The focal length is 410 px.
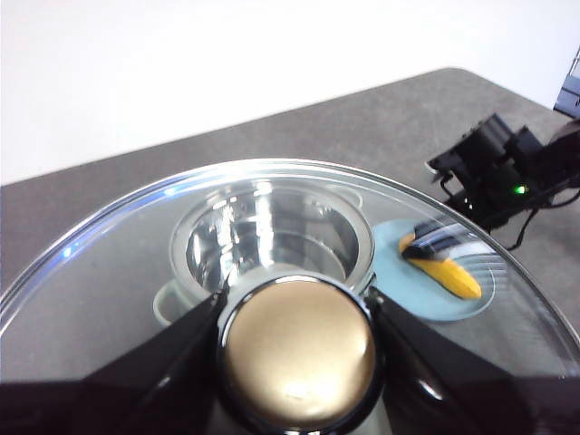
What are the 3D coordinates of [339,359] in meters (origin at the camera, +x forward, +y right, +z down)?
(0.097, 0.010, 0.033)

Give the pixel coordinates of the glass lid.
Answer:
(119, 273)

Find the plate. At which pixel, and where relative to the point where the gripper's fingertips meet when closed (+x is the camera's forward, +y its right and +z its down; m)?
(412,290), offset (0.438, 0.161, 0.073)

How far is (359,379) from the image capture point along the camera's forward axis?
9.6 centimetres

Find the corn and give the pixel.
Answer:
(449, 273)

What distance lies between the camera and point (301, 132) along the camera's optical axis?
2.959 ft

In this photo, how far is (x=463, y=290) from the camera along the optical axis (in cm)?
54.9

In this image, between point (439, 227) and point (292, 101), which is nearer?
point (439, 227)

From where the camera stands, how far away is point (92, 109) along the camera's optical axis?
30.31 inches

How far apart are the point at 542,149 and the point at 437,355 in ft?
1.45

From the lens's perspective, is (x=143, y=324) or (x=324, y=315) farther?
(x=143, y=324)

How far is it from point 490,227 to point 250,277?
0.43m

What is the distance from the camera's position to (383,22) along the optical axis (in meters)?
0.97

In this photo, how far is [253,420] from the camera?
91 mm

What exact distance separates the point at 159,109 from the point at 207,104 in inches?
3.99

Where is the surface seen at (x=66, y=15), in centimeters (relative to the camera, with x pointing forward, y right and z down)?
(66.0, -36.8, -32.4)

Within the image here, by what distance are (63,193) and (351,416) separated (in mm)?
790

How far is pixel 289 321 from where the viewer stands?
0.10 m

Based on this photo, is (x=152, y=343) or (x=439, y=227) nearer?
(x=152, y=343)

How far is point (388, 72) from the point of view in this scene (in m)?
1.07
